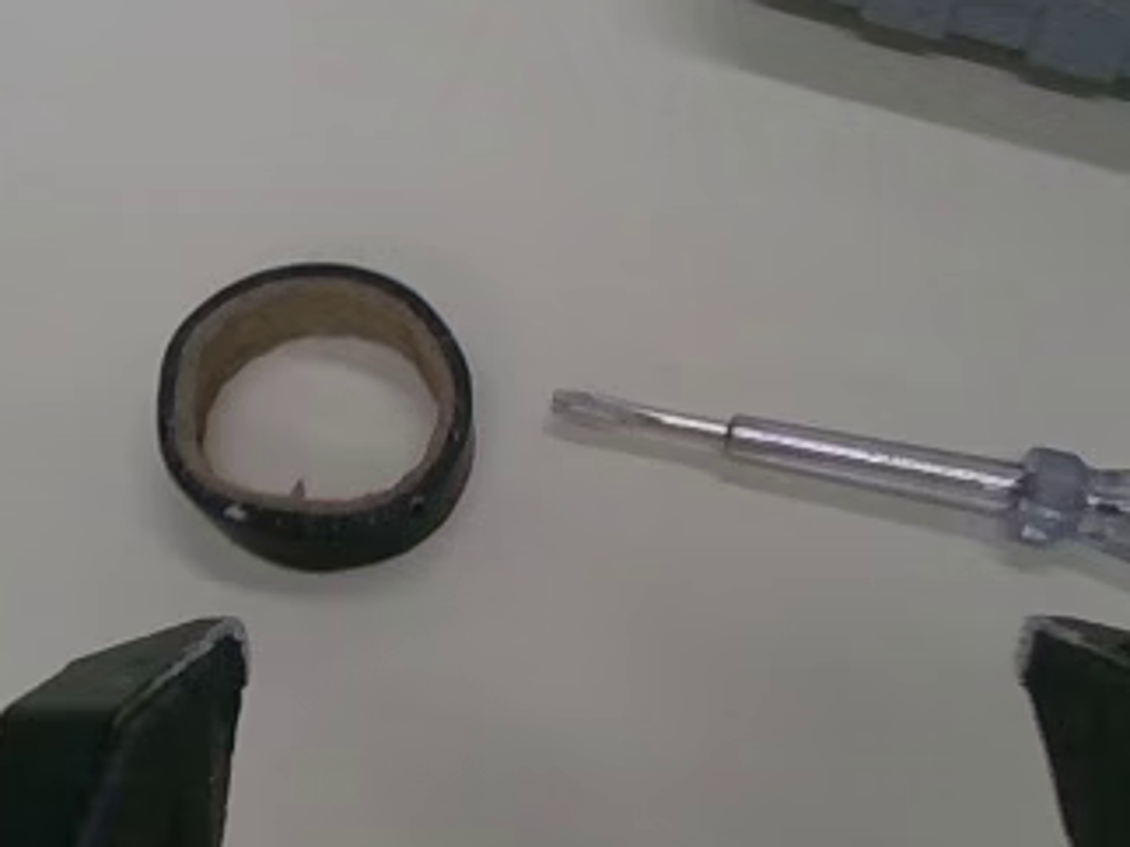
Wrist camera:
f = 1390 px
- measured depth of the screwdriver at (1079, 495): 183mm
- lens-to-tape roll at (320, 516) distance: 176mm
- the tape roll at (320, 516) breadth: 42mm
